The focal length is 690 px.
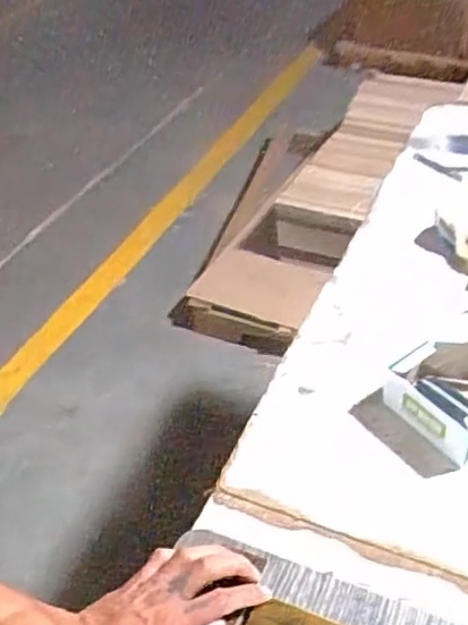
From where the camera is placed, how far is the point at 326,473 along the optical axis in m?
0.637

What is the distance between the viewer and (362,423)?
676 mm

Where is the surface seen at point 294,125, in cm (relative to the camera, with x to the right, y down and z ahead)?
(21.7, -66.0, 262.3)

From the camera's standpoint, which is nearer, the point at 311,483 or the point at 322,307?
the point at 311,483

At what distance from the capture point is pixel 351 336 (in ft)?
2.499

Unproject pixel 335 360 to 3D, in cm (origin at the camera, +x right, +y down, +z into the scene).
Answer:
(11.0, 5.2, 73.8)

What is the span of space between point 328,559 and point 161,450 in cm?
116.6

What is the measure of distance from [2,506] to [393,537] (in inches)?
55.59

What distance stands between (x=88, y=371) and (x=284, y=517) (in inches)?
56.83

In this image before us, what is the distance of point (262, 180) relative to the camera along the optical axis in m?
2.498

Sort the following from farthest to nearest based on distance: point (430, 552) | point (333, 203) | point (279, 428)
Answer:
point (333, 203), point (279, 428), point (430, 552)

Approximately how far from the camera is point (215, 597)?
0.489 metres

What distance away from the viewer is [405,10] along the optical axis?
2.451m

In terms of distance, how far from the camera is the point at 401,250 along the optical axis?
85.3 centimetres

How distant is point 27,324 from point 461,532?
1694mm

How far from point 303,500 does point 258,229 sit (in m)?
1.313

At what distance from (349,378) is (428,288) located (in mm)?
163

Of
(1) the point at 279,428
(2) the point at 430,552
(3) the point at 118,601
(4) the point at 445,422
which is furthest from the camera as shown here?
(1) the point at 279,428

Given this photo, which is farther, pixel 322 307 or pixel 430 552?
pixel 322 307

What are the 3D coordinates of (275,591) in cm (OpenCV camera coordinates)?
(3.4, 22.6, 53.1)

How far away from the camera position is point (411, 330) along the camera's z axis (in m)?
0.757

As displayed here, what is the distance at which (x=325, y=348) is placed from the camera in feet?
2.455

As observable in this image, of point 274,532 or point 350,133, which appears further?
point 350,133
